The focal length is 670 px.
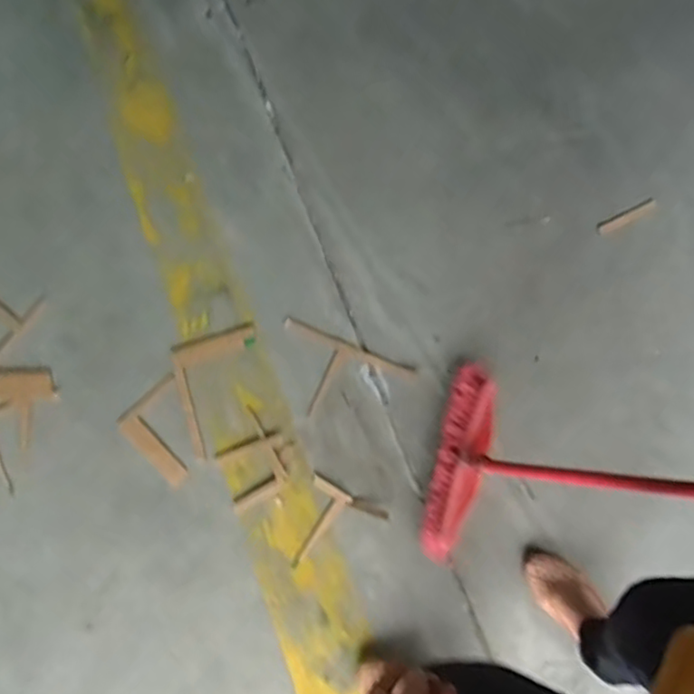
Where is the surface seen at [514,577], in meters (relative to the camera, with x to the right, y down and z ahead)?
(0.292, 0.402, 1.163)

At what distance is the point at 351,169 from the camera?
4.327ft

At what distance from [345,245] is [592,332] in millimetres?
499

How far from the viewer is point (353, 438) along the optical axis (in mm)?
1220

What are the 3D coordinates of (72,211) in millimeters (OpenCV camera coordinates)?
(-537, -266, 1307)

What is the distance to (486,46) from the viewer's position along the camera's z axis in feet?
4.48

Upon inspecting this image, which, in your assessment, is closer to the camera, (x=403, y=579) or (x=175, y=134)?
(x=403, y=579)

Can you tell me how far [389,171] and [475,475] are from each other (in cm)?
60.2

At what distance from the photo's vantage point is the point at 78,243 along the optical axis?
4.287ft

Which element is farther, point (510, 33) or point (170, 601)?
point (510, 33)

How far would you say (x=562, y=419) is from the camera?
1242 millimetres

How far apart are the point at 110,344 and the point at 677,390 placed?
1066 mm

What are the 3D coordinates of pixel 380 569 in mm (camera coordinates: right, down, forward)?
(60, 390, 1170)

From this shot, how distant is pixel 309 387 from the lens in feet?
4.09

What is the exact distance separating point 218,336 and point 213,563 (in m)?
0.41

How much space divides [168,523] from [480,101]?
1.01m

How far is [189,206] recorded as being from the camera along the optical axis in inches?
52.14

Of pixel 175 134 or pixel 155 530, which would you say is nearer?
pixel 155 530

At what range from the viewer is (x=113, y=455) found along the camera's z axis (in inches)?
48.69

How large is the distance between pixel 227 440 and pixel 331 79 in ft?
2.42

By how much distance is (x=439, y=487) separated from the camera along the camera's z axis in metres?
1.17
